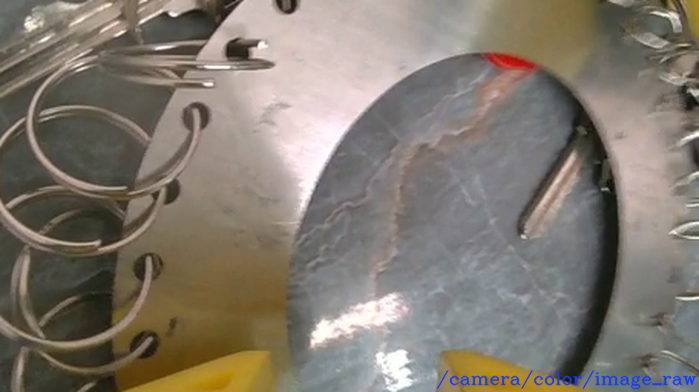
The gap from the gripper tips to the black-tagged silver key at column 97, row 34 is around 6.5 centimetres.
